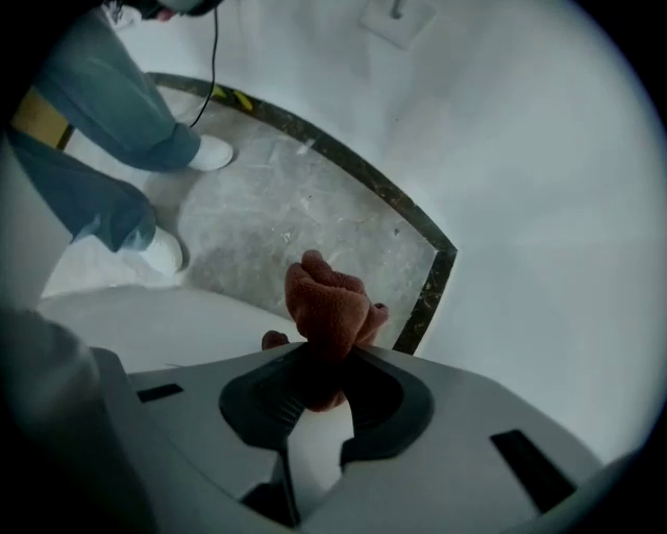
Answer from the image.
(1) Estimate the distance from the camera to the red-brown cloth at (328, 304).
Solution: Around 9.3 cm.
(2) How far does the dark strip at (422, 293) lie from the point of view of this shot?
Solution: Around 56.6 cm.
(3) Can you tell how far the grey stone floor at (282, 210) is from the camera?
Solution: Around 40.9 cm.
